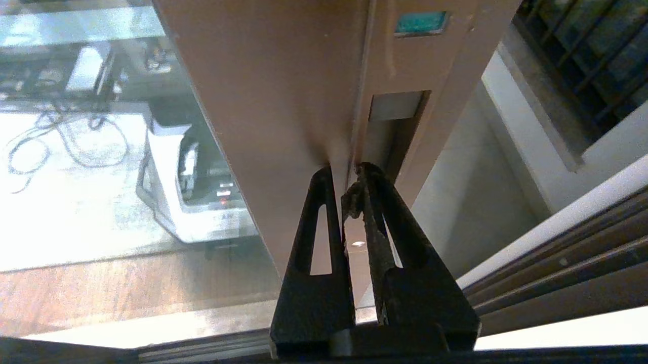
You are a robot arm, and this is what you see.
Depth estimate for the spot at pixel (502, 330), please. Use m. Approximately 0.688 metres.
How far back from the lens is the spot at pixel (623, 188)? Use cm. Approximately 40.1 centimetres.
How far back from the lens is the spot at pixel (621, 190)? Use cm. Approximately 40.4 centimetres.
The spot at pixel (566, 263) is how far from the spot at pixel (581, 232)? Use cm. Approximately 6.5 centimetres.
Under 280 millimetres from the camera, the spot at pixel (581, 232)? Nope.
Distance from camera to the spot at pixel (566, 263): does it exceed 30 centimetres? Yep.
